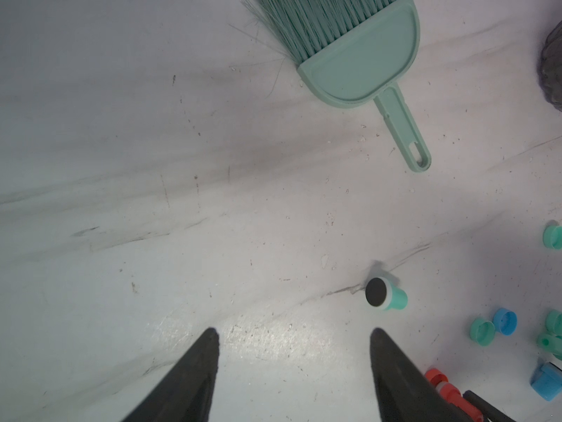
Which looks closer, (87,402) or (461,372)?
(87,402)

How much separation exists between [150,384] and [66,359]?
0.059 meters

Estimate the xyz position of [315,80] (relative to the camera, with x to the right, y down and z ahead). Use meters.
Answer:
(0.029, -0.100, 0.191)

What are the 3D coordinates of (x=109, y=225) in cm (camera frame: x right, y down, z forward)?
(-12.1, 1.0, 17.8)

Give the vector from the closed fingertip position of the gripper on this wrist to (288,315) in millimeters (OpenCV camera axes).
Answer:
(0, 36, 111)

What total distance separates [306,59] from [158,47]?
0.356ft

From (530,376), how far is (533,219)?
0.181 meters

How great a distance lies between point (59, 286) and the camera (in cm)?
17.6

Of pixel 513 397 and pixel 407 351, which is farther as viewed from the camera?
pixel 513 397

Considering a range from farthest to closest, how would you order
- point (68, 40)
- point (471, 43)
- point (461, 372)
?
point (461, 372) > point (471, 43) > point (68, 40)

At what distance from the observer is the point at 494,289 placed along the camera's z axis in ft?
0.814

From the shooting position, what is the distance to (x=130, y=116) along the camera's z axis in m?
0.175

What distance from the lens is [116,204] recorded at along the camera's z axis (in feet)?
0.584

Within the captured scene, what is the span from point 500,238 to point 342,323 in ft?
0.653

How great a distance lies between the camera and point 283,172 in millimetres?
197

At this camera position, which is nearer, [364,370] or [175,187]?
[175,187]

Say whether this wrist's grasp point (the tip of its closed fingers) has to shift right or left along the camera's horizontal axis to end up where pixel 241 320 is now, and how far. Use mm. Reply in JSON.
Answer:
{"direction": "left", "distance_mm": 39}

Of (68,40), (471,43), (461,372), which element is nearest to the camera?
(68,40)

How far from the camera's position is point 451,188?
8.98 inches

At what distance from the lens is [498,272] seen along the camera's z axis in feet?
0.813

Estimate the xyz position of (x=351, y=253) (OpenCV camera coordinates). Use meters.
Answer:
(0.065, 0.036, 0.213)

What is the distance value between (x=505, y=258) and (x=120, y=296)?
375 millimetres

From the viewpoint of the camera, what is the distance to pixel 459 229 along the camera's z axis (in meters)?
0.234

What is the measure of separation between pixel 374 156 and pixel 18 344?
296mm

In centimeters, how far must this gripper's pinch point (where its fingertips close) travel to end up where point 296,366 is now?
14.2

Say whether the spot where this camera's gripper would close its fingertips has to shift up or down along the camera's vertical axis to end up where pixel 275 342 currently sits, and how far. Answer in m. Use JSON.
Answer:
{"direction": "down", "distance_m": 0.057}

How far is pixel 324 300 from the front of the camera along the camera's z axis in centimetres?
21.2
